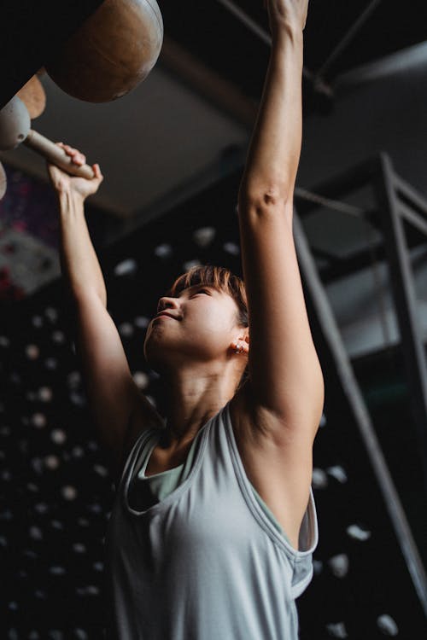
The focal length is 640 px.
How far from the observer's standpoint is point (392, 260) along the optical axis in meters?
2.58

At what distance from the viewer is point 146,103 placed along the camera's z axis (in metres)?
4.63

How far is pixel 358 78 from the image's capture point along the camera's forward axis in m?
4.70

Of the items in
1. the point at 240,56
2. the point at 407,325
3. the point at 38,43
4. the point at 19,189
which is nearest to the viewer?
the point at 38,43

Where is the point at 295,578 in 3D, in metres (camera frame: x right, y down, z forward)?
(0.12, 0.37, 0.92)

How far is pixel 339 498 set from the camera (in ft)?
6.85

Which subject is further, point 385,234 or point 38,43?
point 385,234

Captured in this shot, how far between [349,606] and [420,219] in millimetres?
1800

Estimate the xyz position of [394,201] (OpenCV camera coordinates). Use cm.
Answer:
(75, -49, 264)

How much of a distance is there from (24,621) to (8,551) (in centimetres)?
30

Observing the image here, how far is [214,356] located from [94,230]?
4928mm

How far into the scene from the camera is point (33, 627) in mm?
2797

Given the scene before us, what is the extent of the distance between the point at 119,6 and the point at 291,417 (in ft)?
2.13

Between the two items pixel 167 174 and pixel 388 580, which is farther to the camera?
pixel 167 174

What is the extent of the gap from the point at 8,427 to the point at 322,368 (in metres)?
1.66

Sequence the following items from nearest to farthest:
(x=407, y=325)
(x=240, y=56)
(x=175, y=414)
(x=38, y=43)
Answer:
(x=38, y=43) → (x=175, y=414) → (x=407, y=325) → (x=240, y=56)

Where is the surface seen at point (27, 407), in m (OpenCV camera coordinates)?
(-0.85, 0.40, 2.95)

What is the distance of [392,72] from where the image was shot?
4.47 meters

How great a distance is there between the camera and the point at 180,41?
408 cm

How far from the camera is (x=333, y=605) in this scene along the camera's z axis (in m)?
2.10

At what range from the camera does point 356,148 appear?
4.60 meters

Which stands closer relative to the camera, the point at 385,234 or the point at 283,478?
the point at 283,478

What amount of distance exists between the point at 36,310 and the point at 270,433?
2.22 meters
